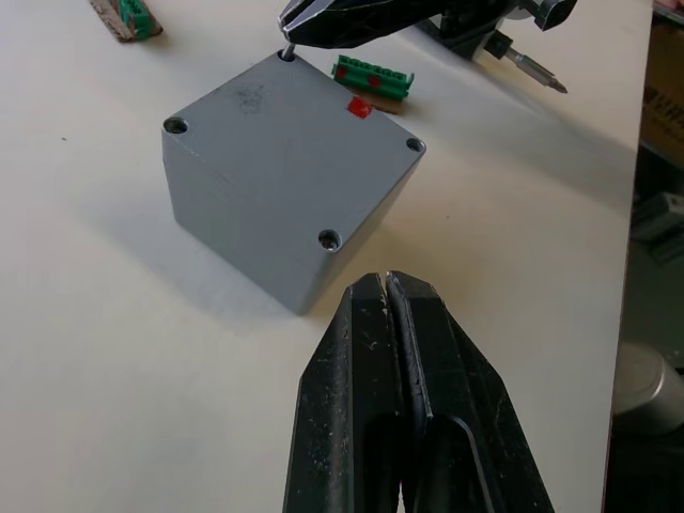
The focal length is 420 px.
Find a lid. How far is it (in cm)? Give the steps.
Location: (288, 150)
Endpoints: (219, 87), (370, 214)
Apparent size = √((370 - 219)² + (214 - 87)²) = 197 px
True size ≈ 7.4 cm
Depth = focal length · true size / apparent size = 420 · 7.4 / 197 = 15.8 cm
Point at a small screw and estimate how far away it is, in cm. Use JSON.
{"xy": [285, 49], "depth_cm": 17.7}
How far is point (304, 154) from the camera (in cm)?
15.3
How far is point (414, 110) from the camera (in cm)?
26.9
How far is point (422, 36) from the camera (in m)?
0.313
